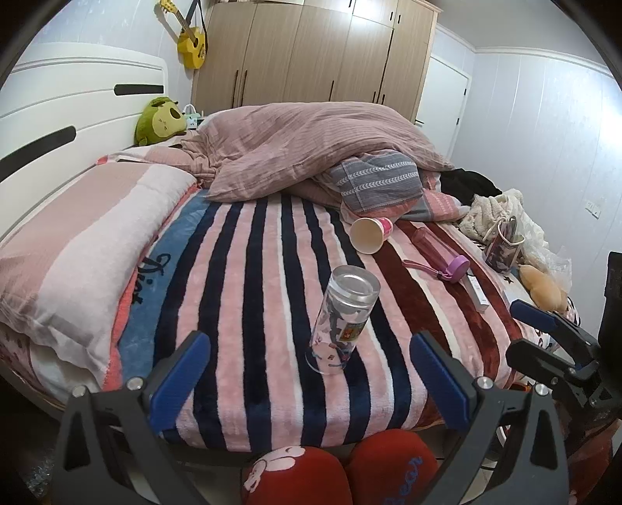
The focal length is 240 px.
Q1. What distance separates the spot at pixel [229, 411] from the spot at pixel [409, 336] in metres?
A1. 0.295

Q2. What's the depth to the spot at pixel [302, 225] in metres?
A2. 0.597

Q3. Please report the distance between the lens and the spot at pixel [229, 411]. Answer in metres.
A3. 0.239

